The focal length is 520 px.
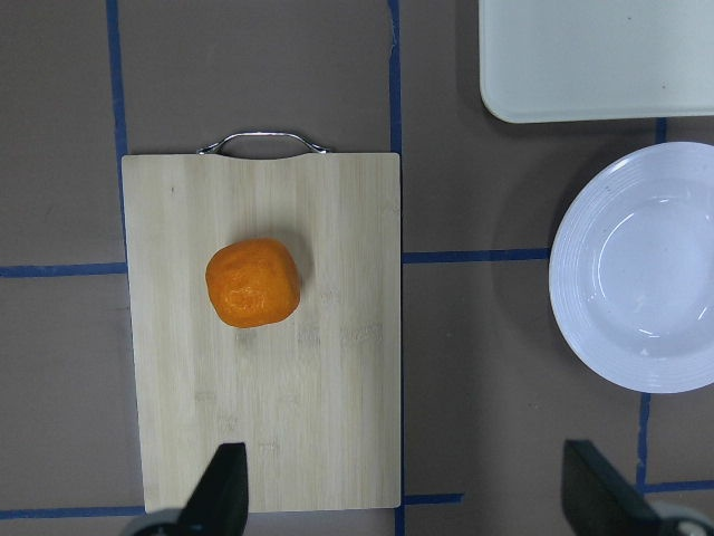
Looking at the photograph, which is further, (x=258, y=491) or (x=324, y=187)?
(x=258, y=491)

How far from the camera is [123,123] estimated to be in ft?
1.460

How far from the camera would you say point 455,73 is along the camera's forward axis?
448 mm

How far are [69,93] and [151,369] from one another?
0.249m

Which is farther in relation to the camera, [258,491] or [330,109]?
[258,491]

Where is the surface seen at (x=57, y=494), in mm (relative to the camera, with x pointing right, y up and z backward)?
(-290, -216, -489)

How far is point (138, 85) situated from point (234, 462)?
0.402 meters

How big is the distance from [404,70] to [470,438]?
1.128ft

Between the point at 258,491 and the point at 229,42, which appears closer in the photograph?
the point at 229,42

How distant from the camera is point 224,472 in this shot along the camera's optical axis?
0.128m

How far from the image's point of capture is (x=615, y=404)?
0.495 metres

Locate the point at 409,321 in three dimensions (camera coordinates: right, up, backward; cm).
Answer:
(4.4, -5.0, -47.7)

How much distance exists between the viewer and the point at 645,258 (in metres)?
0.471

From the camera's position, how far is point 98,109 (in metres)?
0.443

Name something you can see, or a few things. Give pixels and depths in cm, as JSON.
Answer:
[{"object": "orange", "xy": [253, 284], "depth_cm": 40.5}]

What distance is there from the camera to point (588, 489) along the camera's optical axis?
12.9cm

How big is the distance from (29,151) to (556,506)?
58.9 centimetres

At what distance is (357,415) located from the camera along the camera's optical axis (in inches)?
18.87
